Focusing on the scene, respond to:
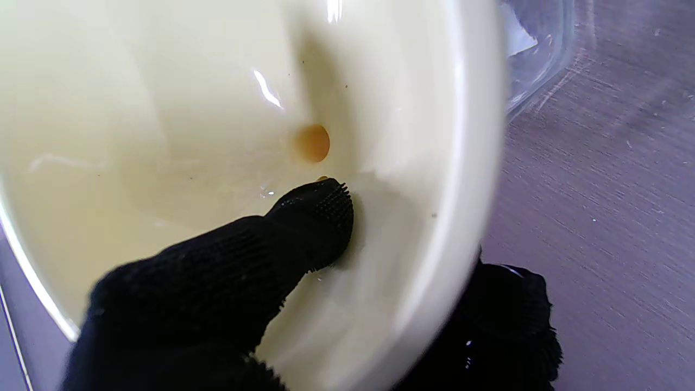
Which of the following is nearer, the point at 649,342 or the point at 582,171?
the point at 582,171

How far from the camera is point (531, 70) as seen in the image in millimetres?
181

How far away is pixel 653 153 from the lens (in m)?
0.167

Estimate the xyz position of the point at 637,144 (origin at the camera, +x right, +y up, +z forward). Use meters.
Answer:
(0.174, 0.037, 0.170)

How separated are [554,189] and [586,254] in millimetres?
61

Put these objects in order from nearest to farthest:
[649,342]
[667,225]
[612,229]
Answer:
[667,225]
[612,229]
[649,342]

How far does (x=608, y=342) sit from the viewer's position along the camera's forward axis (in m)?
0.263

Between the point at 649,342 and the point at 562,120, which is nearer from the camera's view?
the point at 562,120

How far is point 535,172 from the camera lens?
0.227 metres

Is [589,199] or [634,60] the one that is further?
[589,199]

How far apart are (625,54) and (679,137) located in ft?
0.174

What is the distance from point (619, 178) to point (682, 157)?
0.031 m

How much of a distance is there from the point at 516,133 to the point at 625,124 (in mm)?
62

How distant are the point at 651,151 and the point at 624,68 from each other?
0.167ft

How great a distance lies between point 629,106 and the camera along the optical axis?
0.163 metres

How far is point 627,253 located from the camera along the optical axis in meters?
0.209

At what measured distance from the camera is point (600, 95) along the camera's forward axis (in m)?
0.170

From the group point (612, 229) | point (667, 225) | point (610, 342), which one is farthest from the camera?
point (610, 342)

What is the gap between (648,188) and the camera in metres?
0.179

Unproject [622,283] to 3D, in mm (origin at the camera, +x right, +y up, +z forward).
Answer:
(217, -58, 224)

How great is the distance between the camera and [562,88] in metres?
0.183

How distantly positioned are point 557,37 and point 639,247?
0.504 ft

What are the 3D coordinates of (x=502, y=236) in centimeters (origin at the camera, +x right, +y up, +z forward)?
(15.7, -2.8, 28.6)
